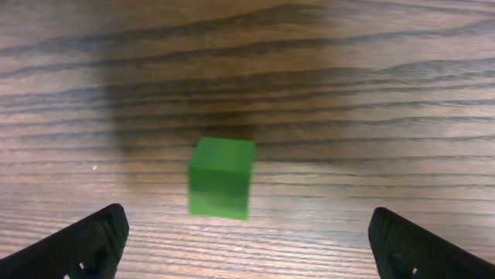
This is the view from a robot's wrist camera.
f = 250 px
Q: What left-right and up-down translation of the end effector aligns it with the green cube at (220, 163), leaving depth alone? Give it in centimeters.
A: Left by 1.1 centimeters / up by 1.8 centimeters
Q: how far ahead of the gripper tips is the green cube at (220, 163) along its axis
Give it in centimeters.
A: 1.2 centimeters
